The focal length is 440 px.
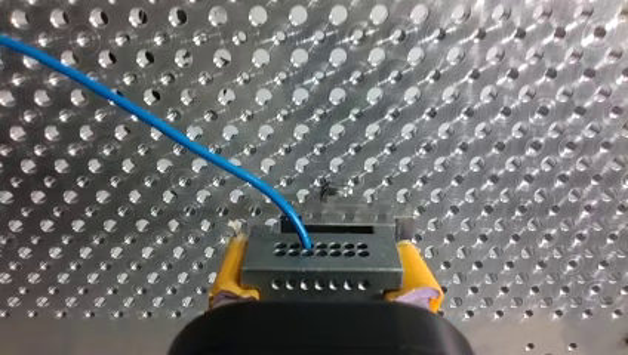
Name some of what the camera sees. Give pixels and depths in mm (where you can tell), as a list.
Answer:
- grey perforated connector (322,262): 126 mm
- blue cable (172,133)

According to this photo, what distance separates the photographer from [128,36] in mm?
229

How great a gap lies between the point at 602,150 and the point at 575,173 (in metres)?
0.02

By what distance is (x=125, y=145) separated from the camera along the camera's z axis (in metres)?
0.25

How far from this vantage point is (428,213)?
26.9cm

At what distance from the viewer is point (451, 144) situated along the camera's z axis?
0.25 metres

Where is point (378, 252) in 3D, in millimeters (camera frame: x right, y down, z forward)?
(18, 18, 131)

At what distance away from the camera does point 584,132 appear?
0.24 m

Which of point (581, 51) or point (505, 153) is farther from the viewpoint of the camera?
point (505, 153)

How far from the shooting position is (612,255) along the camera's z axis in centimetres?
28.0

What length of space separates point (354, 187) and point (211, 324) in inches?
7.17

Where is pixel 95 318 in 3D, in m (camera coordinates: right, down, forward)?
(-0.152, 0.089, 0.310)

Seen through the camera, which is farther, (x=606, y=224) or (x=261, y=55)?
(x=606, y=224)

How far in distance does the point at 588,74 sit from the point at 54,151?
295 millimetres

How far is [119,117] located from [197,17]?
7.2cm

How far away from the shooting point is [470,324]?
12.04 inches

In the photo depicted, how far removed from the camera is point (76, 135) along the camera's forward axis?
0.825 ft

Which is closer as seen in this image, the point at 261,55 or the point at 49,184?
the point at 261,55
